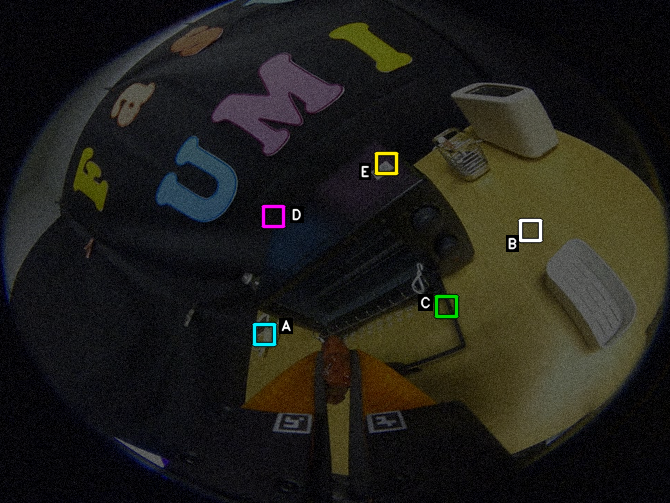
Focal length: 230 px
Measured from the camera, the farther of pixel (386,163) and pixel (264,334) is pixel (264,334).
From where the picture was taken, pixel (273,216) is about eighty-two centimetres away.
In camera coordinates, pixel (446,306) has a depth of thirty-two centimetres.
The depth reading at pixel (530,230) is twenty-six centimetres.
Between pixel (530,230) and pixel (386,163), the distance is twenty-six centimetres.
